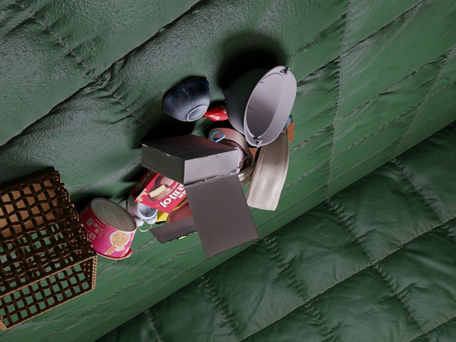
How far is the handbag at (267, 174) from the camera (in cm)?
119.1
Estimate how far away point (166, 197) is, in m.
1.329
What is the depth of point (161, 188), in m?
1.139
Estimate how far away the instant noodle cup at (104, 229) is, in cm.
113.1
